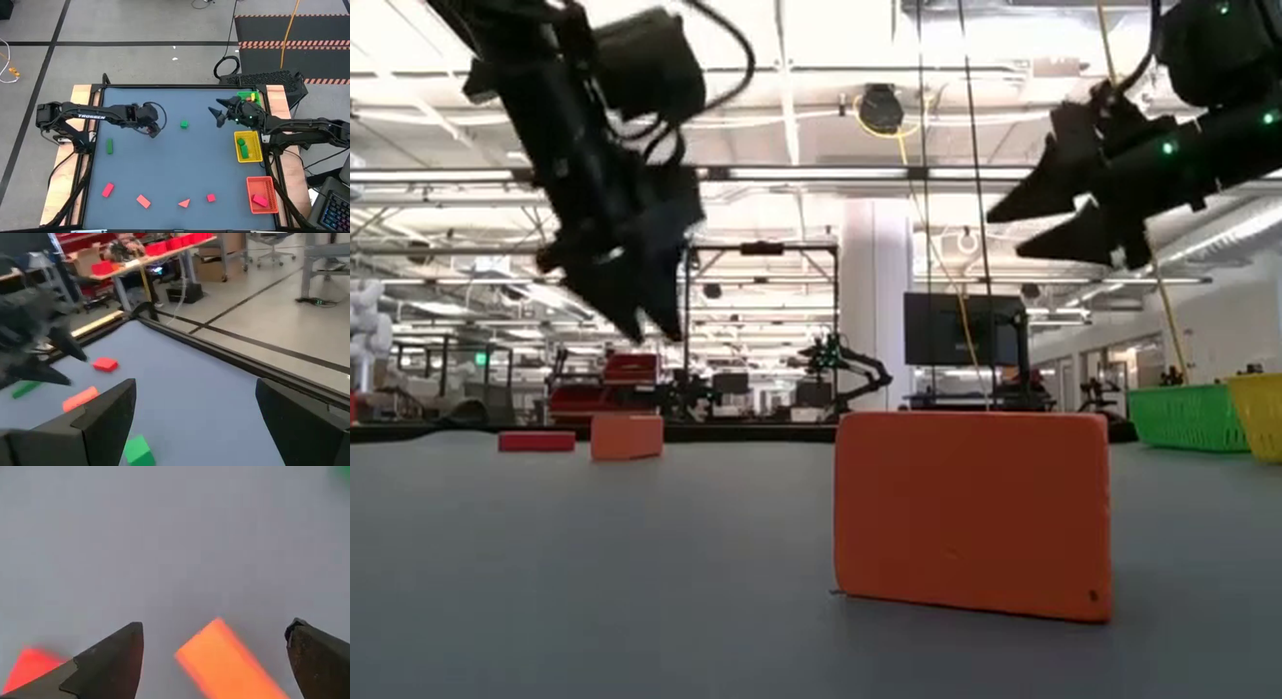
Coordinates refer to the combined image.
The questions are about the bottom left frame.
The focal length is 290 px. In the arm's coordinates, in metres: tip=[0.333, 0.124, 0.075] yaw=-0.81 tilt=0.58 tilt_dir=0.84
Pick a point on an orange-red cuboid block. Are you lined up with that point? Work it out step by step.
Orange-red cuboid block: pixel (232, 679)
Spot straight below the gripper: (211, 639)
Gap right in the image ≈ 0.010 m
Gap up in the image ≈ -0.021 m
Image right, in the arm's axes = (cos(yaw), sin(yaw)) = (cos(-0.81), sin(-0.81)) = (0.689, -0.724)
Image up, in the arm's axes = (-sin(yaw), cos(yaw)) = (0.724, 0.689)
Move = gap right × image right + gap up × image up = 0.010 × (0.689, -0.724) + (-0.021) × (0.724, 0.689) = (-0.008, -0.022) m
New position = tip + move = (0.333, 0.124) + (-0.008, -0.022) = (0.325, 0.102) m
Length of the move = √((-0.008)² + (-0.022)²) = 0.023 m
Lined up (within 0.02 m)? 0.023 ≥ 0.02, so no
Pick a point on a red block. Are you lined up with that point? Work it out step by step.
Red block: pixel (31, 665)
Spot straight below the gripper: (211, 639)
Gap right in the image ≈ -0.112 m
Gap up in the image ≈ -0.015 m
Image right, in the arm's axes = (cos(yaw), sin(yaw)) = (cos(-0.81), sin(-0.81)) = (0.689, -0.724)
Image up, in the arm's axes = (-sin(yaw), cos(yaw)) = (0.724, 0.689)
Move = gap right × image right + gap up × image up = -0.112 × (0.689, -0.724) + (-0.015) × (0.724, 0.689) = (-0.088, 0.071) m
New position = tip + move = (0.333, 0.124) + (-0.088, 0.071) = (0.245, 0.195) m
Length of the move = √((-0.088)² + 0.071²) = 0.113 m
Lined up (within 0.02 m)? 0.113 ≥ 0.02, so no
